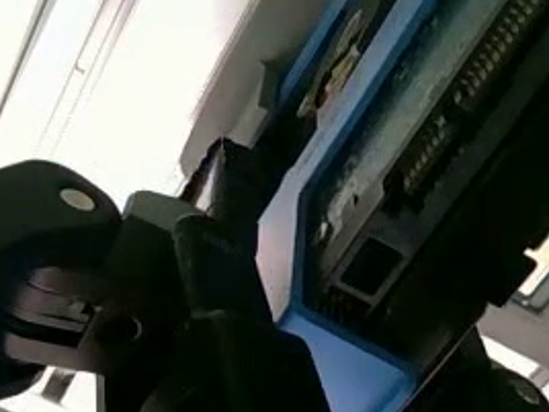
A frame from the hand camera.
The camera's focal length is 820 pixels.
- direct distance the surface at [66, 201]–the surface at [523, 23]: 6.3 centimeters.
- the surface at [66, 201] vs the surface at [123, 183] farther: The surface at [123, 183].
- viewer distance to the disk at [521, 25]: 10.3 centimeters.
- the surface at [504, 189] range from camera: 10.8 centimeters.
